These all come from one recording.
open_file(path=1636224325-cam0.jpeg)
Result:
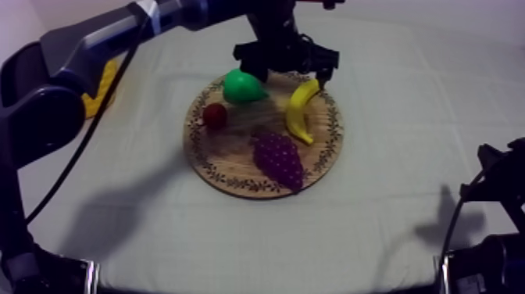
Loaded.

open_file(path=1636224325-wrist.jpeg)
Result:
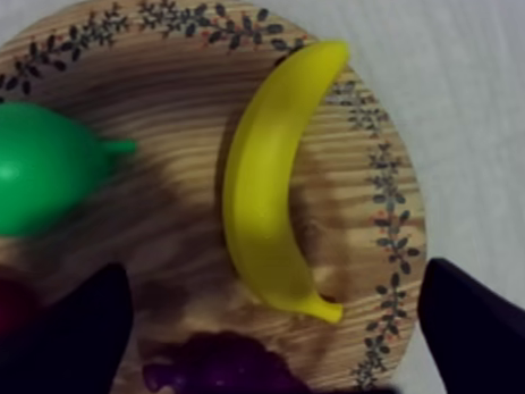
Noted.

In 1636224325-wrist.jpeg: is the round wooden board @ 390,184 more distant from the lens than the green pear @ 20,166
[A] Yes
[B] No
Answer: A
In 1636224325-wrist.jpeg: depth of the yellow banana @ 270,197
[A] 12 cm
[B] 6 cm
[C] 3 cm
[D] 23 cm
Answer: D
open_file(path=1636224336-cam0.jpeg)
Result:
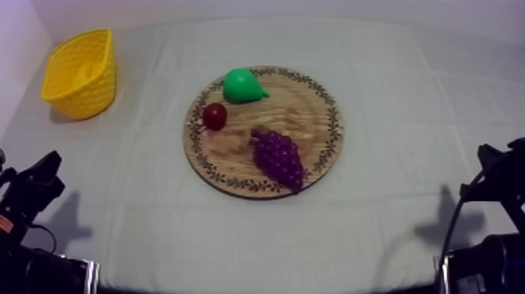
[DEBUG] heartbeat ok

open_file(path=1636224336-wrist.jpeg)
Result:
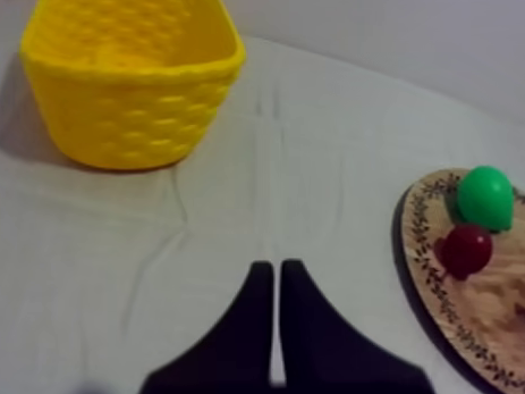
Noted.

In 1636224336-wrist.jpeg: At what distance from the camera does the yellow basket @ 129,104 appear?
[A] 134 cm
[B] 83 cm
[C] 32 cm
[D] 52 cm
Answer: C
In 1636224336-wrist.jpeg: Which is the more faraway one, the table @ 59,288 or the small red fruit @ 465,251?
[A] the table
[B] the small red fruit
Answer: B
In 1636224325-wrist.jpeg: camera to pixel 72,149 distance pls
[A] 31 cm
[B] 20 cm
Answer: B
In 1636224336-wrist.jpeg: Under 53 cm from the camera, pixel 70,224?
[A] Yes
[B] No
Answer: A
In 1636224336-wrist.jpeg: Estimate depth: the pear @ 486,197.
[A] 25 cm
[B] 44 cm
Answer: B
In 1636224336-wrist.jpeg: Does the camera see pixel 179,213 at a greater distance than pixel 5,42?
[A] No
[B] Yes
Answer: A
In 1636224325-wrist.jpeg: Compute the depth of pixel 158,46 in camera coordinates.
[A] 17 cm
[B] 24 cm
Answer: B
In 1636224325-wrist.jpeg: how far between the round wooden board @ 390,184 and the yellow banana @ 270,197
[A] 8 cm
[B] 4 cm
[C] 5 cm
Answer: A
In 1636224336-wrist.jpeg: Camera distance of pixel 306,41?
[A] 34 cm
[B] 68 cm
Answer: B
